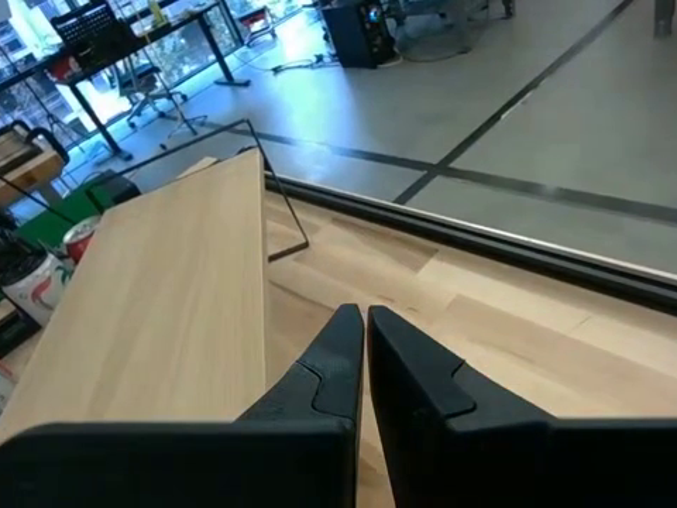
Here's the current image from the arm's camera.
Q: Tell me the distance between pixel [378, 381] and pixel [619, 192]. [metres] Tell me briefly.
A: Best guess: 1.79 meters.
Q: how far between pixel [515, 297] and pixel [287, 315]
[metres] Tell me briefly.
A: Roughly 0.22 meters in a straight line.
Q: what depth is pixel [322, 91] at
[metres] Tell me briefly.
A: 3.11 meters.
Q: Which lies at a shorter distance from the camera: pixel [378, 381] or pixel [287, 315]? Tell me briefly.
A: Pixel [378, 381] is closest.
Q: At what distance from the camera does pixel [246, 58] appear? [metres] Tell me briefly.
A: Close to 3.19 meters.
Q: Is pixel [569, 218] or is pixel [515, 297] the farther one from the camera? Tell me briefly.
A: Pixel [569, 218] sits farther back.
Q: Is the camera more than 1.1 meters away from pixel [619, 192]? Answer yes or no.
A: yes
